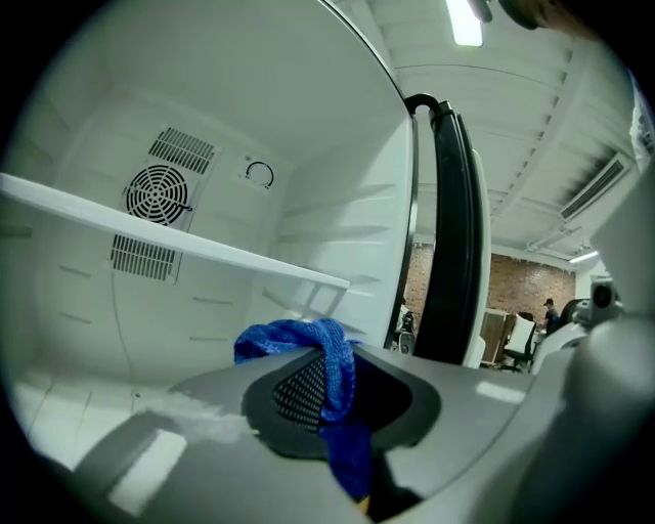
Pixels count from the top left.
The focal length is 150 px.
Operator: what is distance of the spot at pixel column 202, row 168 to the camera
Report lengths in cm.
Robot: Around 15.3 cm.
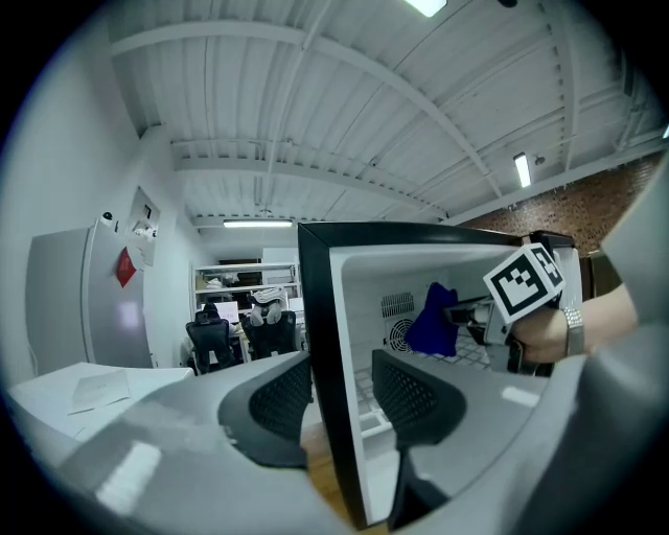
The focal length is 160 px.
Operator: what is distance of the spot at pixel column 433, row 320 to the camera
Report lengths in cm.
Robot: Around 24.3 cm.
